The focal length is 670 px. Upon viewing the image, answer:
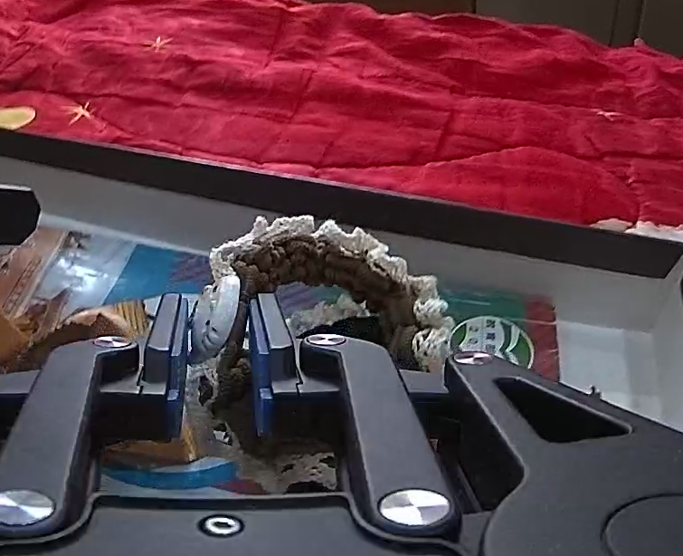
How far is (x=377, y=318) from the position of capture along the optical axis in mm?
159

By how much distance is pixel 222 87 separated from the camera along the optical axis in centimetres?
36.9

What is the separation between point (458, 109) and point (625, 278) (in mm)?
173

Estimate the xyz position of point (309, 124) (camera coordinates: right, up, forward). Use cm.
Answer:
(-1.6, 7.9, 34.3)

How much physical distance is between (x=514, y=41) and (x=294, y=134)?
20.1 cm

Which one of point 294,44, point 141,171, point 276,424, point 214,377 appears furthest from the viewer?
point 294,44

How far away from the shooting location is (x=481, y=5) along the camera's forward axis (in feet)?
4.016

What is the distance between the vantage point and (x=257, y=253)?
0.512 ft

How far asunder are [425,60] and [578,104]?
0.103 m

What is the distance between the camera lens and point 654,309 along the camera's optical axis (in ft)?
0.740

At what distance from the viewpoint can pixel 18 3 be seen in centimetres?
45.3

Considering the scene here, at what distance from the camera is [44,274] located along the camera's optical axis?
234 mm

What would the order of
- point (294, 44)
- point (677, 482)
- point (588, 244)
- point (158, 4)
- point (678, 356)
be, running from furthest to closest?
point (158, 4) → point (294, 44) → point (588, 244) → point (678, 356) → point (677, 482)

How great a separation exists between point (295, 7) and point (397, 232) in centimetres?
28.2

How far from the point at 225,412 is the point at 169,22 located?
0.379 meters

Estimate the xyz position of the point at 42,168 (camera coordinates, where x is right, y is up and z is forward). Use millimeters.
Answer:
(-122, 43, 255)

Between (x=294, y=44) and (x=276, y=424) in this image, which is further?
(x=294, y=44)

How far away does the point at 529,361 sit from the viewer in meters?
0.218

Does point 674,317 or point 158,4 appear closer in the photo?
point 674,317

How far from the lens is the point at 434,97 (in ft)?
1.216

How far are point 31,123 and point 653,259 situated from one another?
0.313 m

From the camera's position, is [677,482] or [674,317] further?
[674,317]

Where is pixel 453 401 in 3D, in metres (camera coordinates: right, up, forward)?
(0.016, -0.017, 0.091)
